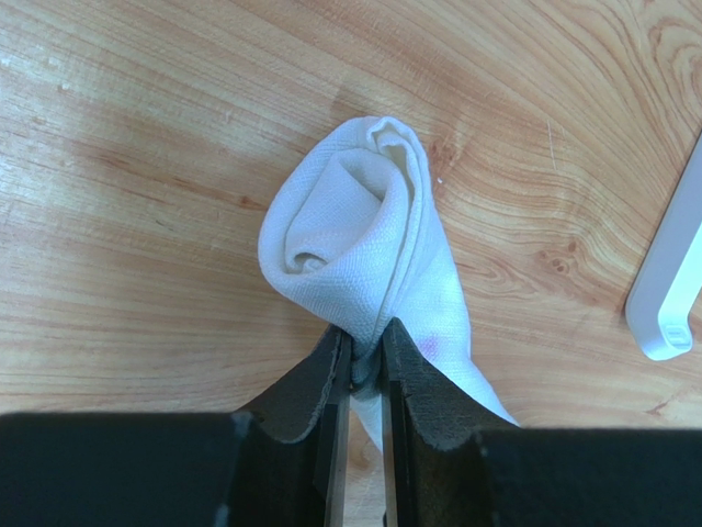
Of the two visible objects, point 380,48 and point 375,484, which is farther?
point 375,484

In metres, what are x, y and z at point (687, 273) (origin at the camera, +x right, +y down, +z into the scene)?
(0.172, 0.005, 0.232)

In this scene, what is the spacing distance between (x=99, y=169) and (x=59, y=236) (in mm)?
21

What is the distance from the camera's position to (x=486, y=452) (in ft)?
0.11

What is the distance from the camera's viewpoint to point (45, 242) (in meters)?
0.12

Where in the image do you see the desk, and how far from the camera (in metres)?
[60, 220], 0.125 metres

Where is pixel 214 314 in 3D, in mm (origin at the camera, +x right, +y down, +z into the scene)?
(-43, 16, 153)

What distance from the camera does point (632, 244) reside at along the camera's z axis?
23.5 centimetres

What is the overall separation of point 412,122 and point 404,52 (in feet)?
0.07

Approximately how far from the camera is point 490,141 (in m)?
0.17

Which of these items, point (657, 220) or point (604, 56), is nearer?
point (604, 56)

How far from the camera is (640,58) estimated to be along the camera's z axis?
7.45 inches

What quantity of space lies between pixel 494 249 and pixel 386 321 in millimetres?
85

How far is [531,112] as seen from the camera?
0.577 ft

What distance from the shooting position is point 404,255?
126mm

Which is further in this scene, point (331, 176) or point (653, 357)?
point (653, 357)

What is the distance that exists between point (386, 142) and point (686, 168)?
0.18 meters

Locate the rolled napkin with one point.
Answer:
[357,220]

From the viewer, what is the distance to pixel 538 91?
0.570ft
